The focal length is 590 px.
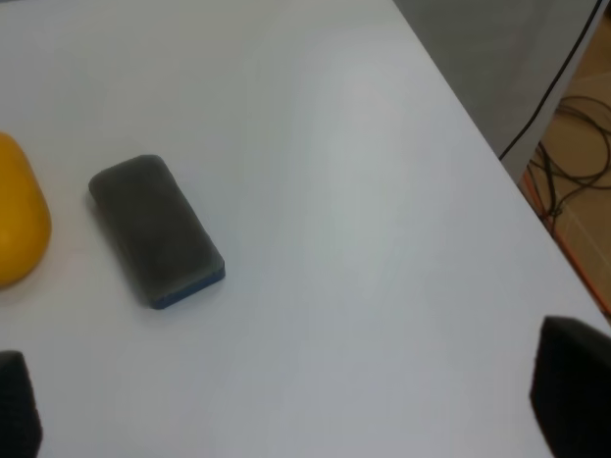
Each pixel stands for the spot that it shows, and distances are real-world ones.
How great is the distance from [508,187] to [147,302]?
25.7 cm

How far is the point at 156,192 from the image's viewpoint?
0.386 metres

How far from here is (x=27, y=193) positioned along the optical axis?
1.228 ft

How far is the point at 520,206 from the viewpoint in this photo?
16.27 inches

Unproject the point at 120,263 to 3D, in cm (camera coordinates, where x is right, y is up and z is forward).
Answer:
(-11.8, -2.2, 38.1)

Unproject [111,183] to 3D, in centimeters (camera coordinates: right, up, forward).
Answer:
(-12.5, 2.9, 38.7)

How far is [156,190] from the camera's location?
386 millimetres

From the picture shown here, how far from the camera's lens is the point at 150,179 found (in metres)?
0.391

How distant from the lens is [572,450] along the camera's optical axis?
0.104m

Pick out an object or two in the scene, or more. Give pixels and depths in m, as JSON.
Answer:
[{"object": "fruit", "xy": [13, 226], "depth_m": 0.355}, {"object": "block", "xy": [156, 231], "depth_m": 0.370}]

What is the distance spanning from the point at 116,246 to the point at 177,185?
55mm

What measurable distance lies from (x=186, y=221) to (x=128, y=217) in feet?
0.118

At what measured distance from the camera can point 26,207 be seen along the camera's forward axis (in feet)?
1.205

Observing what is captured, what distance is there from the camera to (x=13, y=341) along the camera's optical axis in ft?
1.147
